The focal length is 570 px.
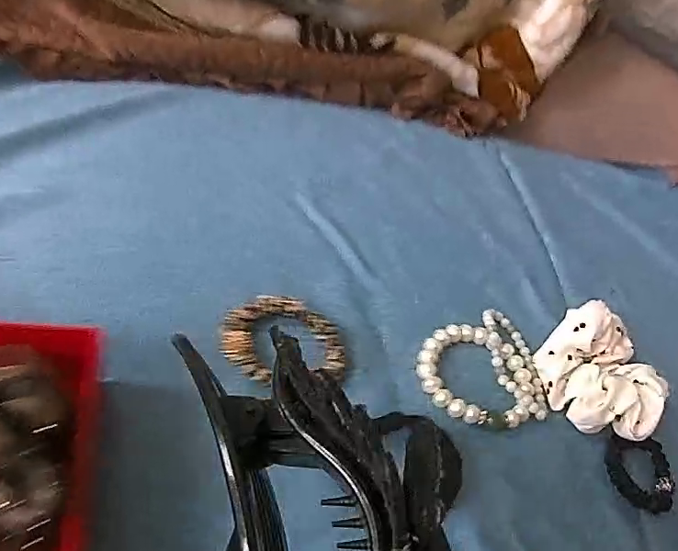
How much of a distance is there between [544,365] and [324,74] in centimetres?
31.3

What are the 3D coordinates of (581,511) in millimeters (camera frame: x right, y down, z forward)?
(126, 117, 253)

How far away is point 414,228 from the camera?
0.382 metres

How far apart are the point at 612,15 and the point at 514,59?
12.4 cm

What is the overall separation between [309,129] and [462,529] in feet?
1.073

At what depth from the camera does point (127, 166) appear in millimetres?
355

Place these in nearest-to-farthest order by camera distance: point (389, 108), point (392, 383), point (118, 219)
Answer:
1. point (392, 383)
2. point (118, 219)
3. point (389, 108)

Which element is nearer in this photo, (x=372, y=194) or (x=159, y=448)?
(x=159, y=448)

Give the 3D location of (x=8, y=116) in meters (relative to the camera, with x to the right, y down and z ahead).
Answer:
(-0.247, -0.134, 0.369)

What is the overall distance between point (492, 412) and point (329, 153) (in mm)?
235

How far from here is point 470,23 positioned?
483 millimetres

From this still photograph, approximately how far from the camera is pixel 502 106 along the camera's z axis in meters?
0.525

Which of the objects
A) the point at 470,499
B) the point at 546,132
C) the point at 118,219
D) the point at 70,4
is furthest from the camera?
the point at 546,132

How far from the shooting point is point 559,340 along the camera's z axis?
1.012 ft

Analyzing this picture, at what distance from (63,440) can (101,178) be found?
0.214 meters

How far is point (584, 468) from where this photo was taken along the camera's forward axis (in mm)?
275

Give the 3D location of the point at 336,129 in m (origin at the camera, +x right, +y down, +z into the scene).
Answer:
(-0.002, -0.122, 0.459)

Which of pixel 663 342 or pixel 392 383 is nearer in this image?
pixel 392 383

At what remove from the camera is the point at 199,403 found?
0.243m

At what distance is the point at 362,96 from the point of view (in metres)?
0.508

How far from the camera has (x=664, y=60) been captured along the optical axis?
0.533 metres

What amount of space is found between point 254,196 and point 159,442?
184 millimetres

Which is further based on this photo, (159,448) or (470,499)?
(470,499)
